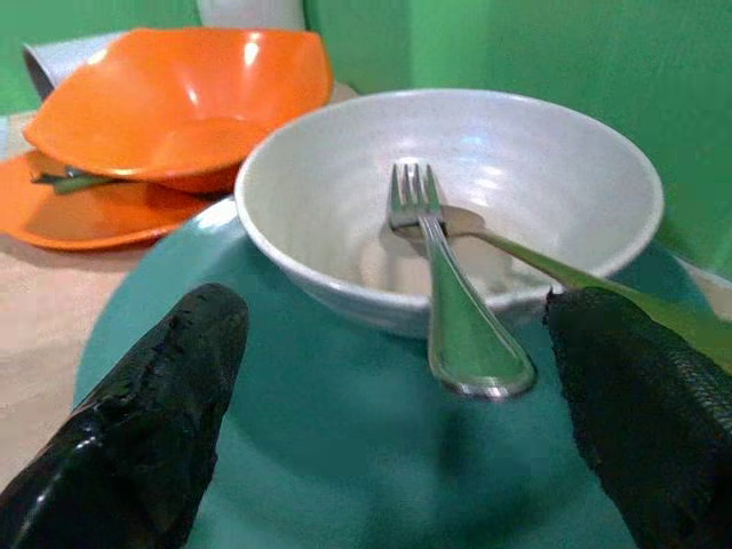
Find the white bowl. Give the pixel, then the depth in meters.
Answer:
(342,195), 0.216m
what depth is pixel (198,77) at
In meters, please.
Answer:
0.338m
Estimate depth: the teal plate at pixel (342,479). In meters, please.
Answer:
0.140m
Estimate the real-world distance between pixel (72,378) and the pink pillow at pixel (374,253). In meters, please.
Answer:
This image doesn't seem to have a pink pillow in it.
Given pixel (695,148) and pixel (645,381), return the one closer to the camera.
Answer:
Pixel (645,381)
